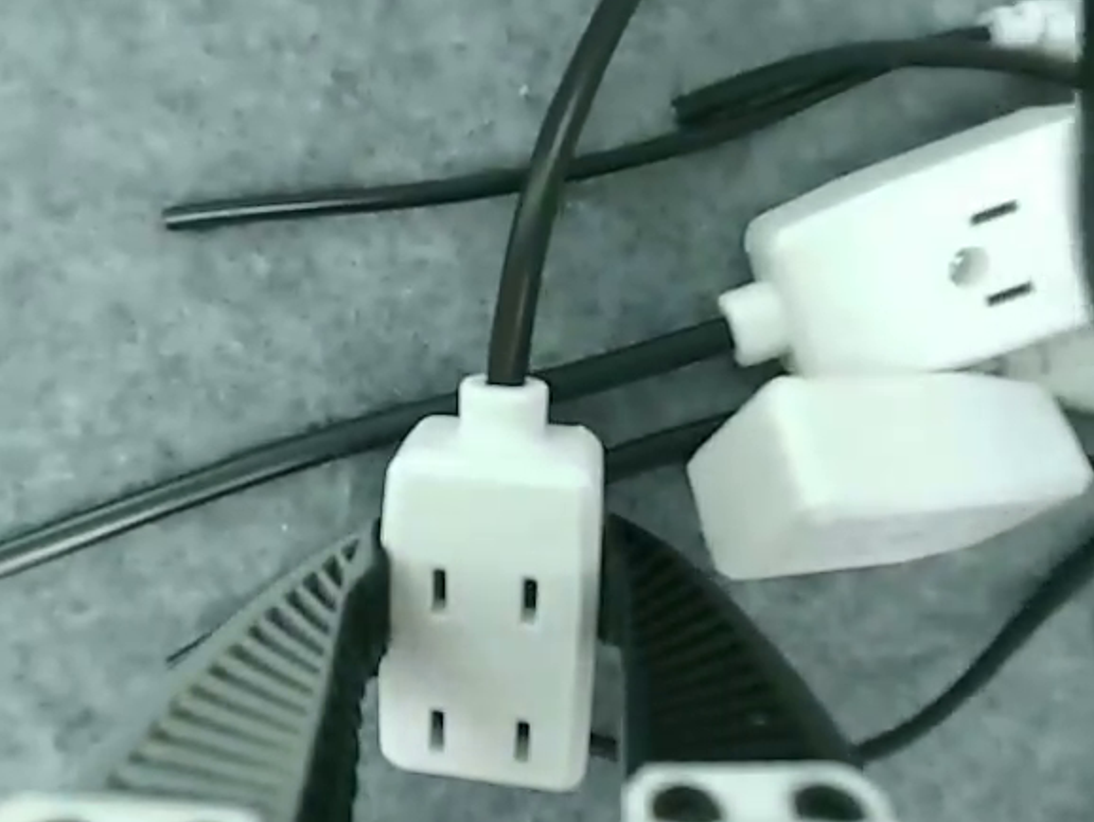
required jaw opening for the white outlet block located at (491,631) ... 27 millimetres
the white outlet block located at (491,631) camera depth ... 110 millimetres
